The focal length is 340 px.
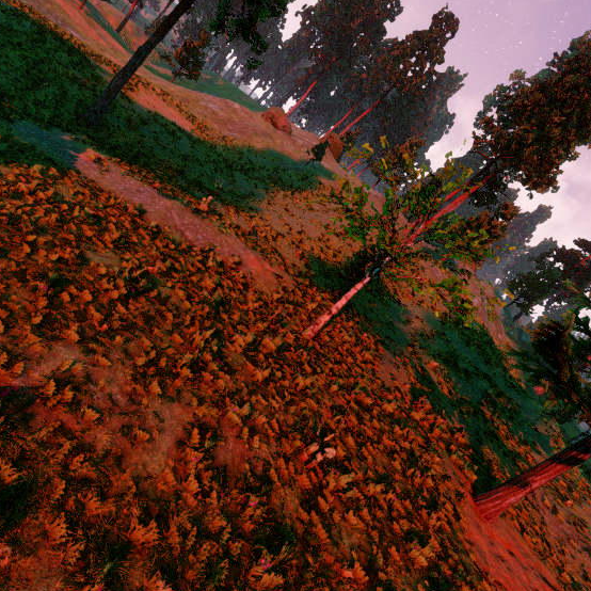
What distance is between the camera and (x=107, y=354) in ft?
19.9

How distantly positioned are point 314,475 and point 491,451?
10.0 m

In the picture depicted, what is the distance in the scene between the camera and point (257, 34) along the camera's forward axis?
55.4ft

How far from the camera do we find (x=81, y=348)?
232 inches

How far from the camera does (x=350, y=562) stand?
600cm

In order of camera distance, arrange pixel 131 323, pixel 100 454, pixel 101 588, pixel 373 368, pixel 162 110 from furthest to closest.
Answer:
pixel 162 110
pixel 373 368
pixel 131 323
pixel 100 454
pixel 101 588

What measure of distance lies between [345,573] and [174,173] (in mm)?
20891

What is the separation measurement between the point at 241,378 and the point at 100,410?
9.26 ft

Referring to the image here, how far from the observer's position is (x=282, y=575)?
4954mm

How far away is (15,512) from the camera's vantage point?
4.05m

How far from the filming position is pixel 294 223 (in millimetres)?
23033

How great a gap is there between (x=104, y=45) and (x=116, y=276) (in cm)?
3781

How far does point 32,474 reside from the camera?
173 inches

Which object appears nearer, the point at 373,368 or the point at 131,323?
the point at 131,323

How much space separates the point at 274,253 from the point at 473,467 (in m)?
11.9

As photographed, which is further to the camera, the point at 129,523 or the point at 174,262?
the point at 174,262

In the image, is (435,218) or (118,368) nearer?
(118,368)

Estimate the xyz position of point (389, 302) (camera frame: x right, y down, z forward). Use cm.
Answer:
(586, 39, 2135)

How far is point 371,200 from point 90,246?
39.7 meters

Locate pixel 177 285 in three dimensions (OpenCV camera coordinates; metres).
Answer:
(-3.27, -0.30, 9.39)

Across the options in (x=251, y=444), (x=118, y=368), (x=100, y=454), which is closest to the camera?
(x=100, y=454)

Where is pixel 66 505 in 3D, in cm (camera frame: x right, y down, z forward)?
(-290, 264, 435)

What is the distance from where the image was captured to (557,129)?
30.7 meters
